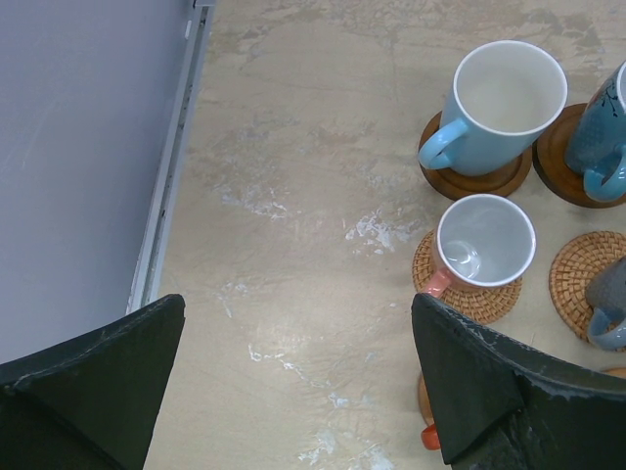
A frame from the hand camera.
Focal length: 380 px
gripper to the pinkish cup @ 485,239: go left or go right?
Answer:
right
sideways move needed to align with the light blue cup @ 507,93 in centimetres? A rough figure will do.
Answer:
right: 17 centimetres
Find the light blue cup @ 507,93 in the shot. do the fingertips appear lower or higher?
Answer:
lower
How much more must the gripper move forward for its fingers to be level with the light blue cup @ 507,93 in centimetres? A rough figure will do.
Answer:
23 centimetres
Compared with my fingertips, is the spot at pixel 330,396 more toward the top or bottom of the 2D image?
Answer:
bottom
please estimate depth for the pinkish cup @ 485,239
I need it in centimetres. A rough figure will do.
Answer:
33 centimetres
